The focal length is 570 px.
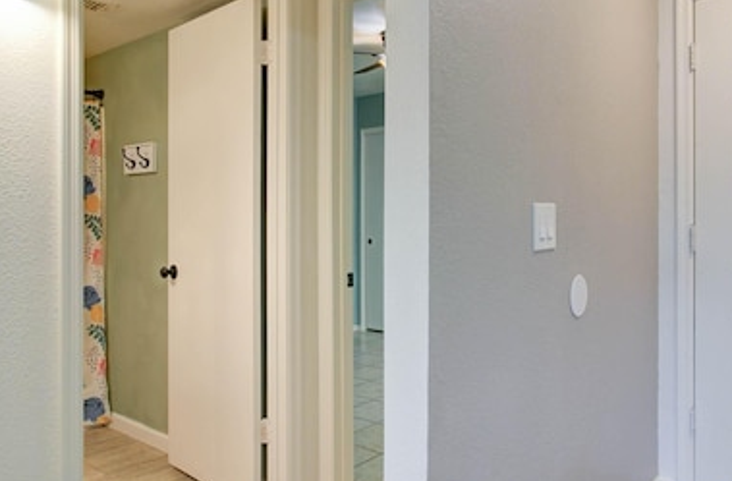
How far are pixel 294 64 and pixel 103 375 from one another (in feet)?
7.84

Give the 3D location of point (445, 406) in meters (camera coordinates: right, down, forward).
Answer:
(0.17, 0.34, 1.16)

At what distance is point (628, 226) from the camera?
1.96m

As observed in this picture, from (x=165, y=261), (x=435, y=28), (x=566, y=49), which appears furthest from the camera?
(x=165, y=261)

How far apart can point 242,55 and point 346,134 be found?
0.53m

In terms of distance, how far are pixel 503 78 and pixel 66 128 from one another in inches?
49.2

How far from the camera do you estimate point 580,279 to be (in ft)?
5.37

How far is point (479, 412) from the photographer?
126 centimetres

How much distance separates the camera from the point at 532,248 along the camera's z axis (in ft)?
4.66

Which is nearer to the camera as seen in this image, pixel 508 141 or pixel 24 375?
pixel 508 141

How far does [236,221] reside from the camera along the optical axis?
8.08ft

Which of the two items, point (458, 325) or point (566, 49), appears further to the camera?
point (566, 49)

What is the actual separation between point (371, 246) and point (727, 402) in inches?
169

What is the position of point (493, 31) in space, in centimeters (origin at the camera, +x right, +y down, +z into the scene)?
(29, -48, 127)

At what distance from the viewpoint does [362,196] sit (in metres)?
6.13

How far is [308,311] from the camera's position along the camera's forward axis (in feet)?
7.84

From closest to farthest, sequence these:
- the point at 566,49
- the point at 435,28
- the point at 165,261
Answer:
the point at 435,28 → the point at 566,49 → the point at 165,261

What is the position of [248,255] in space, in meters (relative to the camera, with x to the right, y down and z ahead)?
(-0.48, 0.06, 2.41)

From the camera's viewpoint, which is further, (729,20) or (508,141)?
(729,20)

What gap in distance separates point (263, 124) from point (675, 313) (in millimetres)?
1850

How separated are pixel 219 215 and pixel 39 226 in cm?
91

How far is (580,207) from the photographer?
164 centimetres

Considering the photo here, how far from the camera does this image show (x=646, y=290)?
7.00 feet
